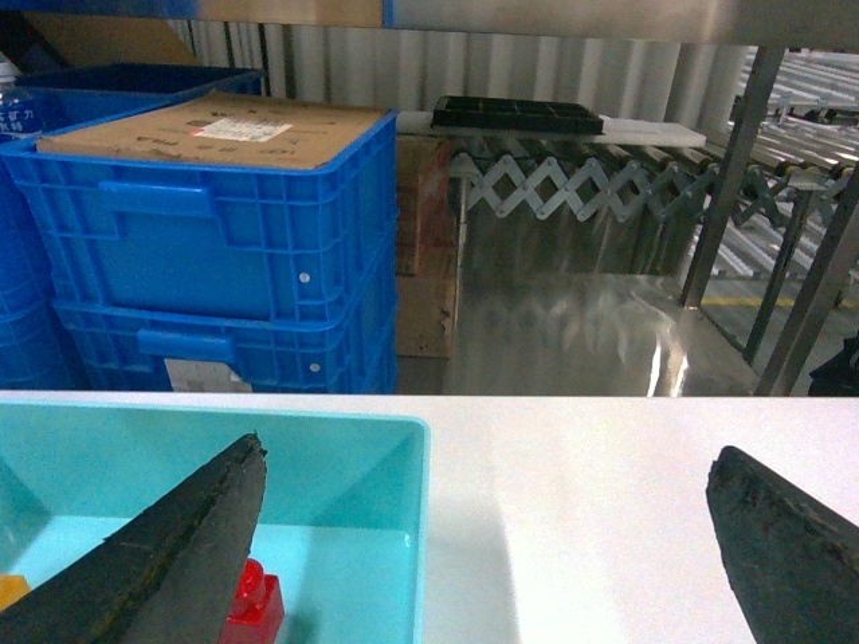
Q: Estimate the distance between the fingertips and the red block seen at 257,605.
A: 10.0 inches
